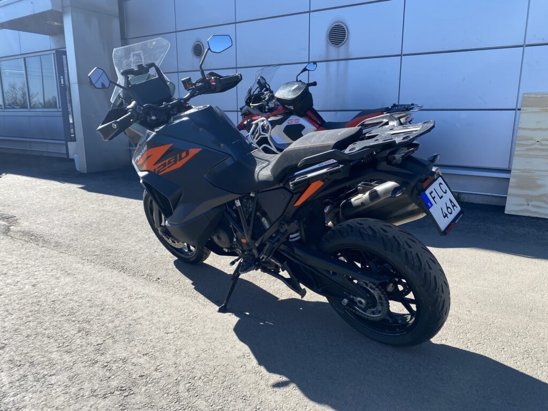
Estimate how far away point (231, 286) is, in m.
2.245
